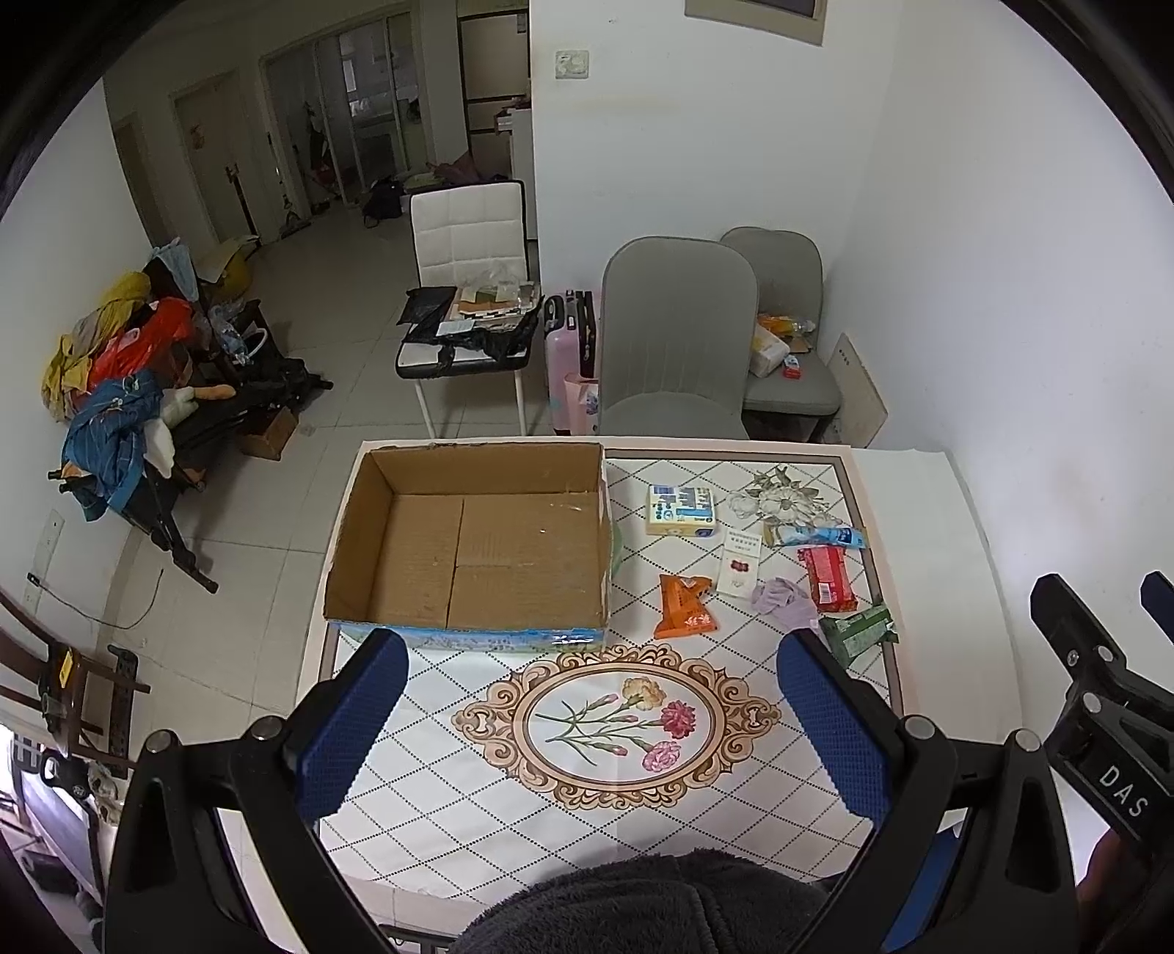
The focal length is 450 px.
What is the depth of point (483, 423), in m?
1.698
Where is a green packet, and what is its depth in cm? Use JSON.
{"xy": [858, 630], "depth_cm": 51.4}
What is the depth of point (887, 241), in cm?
88.2
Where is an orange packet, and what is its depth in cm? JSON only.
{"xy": [686, 605], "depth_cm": 53.5}
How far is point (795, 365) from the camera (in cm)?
124.3
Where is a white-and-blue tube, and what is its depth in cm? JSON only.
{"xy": [819, 535], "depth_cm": 60.8}
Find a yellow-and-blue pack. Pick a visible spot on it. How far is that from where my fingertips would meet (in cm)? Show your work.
Where the fingertips would meet: at (590, 616), depth ≈ 13.1 cm
Yellow-and-blue pack: at (680, 509), depth ≈ 60.8 cm
Forward = object depth - fingertip depth = 60.8 - 13.1 = 47.7 cm
Right of the fingertips ≈ 12.2 cm
Down from the fingertips ≈ -2.0 cm
Total distance = sqrt(forward^2 + right^2 + down^2) = sqrt(47.7^2 + 12.2^2 + (-2.0)^2) = 49.3 cm
